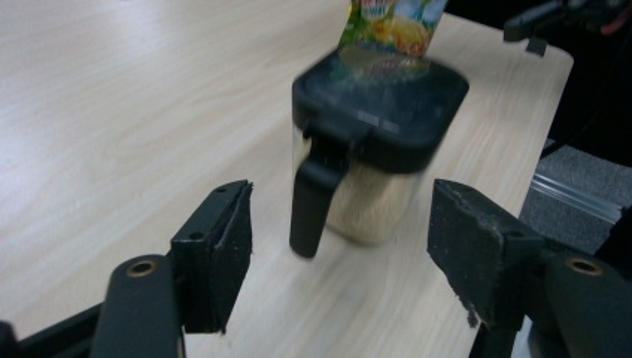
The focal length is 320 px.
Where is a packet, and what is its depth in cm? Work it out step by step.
Location: (391, 26)
Endpoints: (346, 28), (435, 28)
Span in pixels = 435 - 346 = 89 px
Real span: about 8.5 cm
Distance = focal length * real span / span in pixels = 320 * 8.5 / 89 = 30.6 cm
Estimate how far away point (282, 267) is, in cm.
18.7
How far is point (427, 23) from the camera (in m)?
0.299
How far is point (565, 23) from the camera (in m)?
0.279
